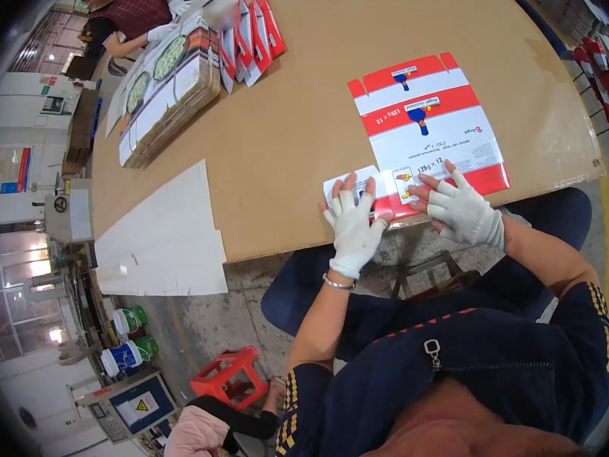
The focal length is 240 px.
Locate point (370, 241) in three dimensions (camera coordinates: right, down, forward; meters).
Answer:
(0.104, 0.021, 0.358)

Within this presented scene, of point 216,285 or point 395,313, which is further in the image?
point 216,285

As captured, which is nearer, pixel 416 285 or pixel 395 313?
pixel 395 313

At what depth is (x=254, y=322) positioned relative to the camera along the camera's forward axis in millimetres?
1514

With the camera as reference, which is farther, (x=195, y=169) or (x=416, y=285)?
(x=416, y=285)

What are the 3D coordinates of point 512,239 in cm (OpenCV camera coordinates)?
(30.9, 1.6, 24.7)

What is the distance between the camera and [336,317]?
359 millimetres

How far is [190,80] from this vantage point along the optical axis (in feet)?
1.52

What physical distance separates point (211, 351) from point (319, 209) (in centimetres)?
199.1

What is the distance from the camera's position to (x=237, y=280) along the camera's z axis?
156.0cm

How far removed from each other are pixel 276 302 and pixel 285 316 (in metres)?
0.05

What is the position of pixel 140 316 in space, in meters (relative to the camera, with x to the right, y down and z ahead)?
(-2.175, 1.140, 2.372)

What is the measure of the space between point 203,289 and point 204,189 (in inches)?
11.34

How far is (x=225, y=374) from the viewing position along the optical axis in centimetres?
125.0

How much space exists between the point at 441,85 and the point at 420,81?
0.04m

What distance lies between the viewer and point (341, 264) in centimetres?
35.5

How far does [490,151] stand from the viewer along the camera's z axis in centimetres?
29.5

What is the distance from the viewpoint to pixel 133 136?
601mm

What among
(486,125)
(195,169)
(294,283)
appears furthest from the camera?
(195,169)

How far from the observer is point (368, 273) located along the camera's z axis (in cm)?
113.0

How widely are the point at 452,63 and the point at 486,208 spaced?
0.30 metres

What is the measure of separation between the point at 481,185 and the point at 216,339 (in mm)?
2046

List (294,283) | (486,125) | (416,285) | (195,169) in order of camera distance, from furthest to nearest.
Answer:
(416,285) → (195,169) → (294,283) → (486,125)
